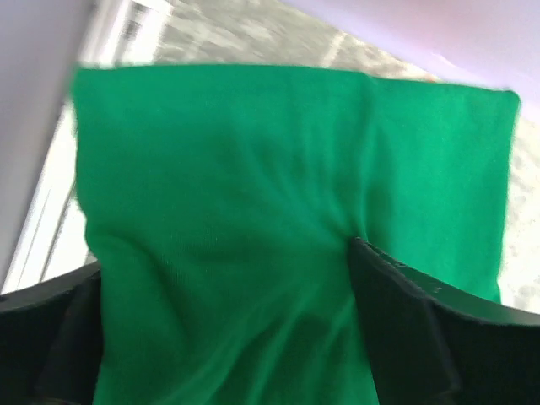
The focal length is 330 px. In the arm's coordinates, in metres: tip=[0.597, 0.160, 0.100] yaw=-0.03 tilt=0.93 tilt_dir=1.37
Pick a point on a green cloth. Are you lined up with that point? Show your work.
Green cloth: pixel (229, 180)
Where the gripper would land if lowered vertically: (255, 243)
Gap right in the image ≈ -0.014 m
Gap up in the image ≈ 0.027 m
Image right, in the arm's axes = (cos(yaw), sin(yaw)) = (cos(-0.03), sin(-0.03)) = (1.000, -0.030)
Image up, in the arm's axes = (-sin(yaw), cos(yaw)) = (0.030, 1.000)
Move = gap right × image right + gap up × image up = -0.014 × (1.000, -0.030) + 0.027 × (0.030, 1.000) = (-0.013, 0.027) m
Goal = tip + move = (0.597, 0.160) + (-0.013, 0.027) = (0.584, 0.187) m
Distance to move = √((-0.013)² + 0.027²) = 0.030 m
Lined up (within 0.02 m)? 0.030 ≥ 0.02, so no
